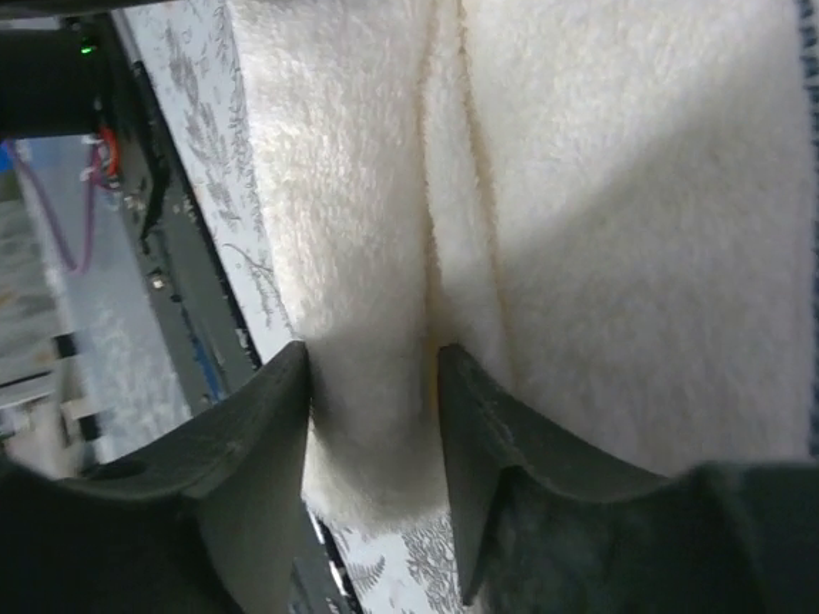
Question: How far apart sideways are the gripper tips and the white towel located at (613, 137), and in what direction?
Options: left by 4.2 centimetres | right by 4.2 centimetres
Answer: right by 4.2 centimetres

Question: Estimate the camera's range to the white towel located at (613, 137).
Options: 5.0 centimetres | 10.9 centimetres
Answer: 10.9 centimetres

